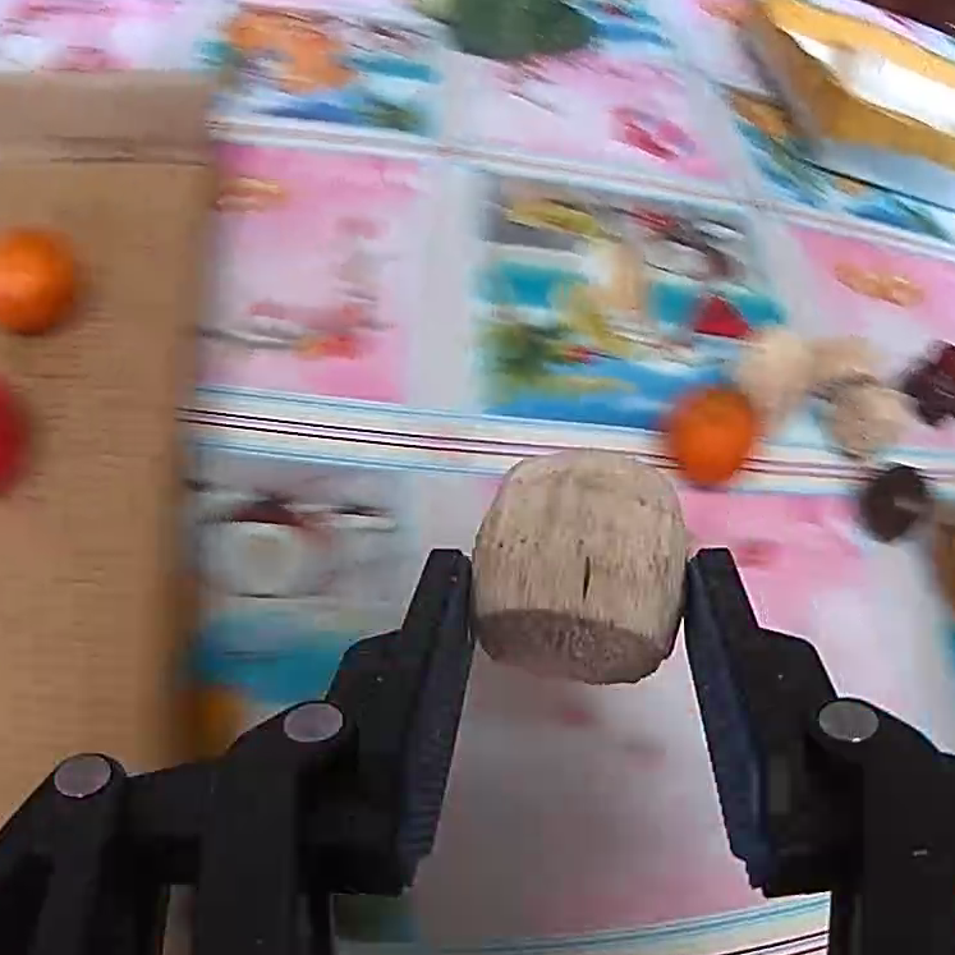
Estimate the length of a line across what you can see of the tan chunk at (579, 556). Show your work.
True size ≈ 3.6 cm
Edges: (564, 678), (594, 450)
Size in the image = sqrt((594 - 564)^2 + (678 - 450)^2) = 230 px
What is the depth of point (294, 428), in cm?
21.4
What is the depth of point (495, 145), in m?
0.339
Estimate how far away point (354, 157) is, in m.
0.307
